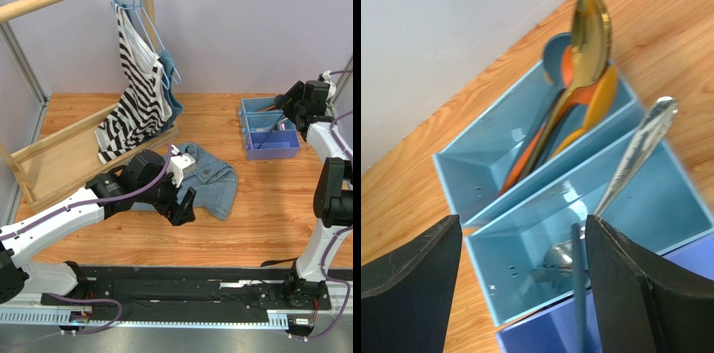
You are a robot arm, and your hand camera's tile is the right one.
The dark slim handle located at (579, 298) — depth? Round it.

23 cm

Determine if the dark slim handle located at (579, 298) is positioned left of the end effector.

no

